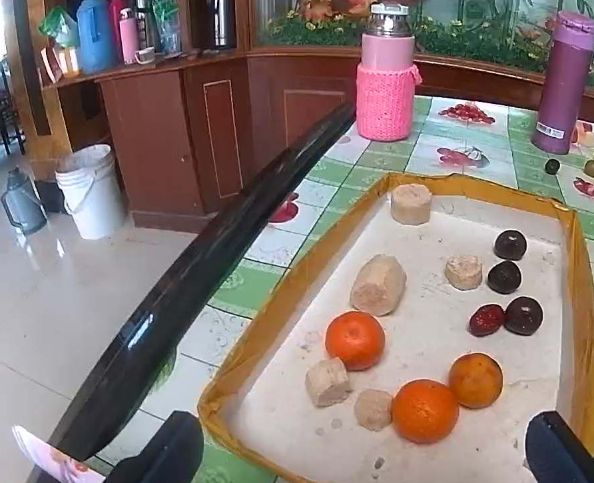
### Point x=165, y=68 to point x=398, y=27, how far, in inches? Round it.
44

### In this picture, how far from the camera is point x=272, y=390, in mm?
229

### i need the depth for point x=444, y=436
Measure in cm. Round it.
19

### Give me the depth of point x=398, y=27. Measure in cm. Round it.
45

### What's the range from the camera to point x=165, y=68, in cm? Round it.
133

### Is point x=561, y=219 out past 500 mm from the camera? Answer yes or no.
No

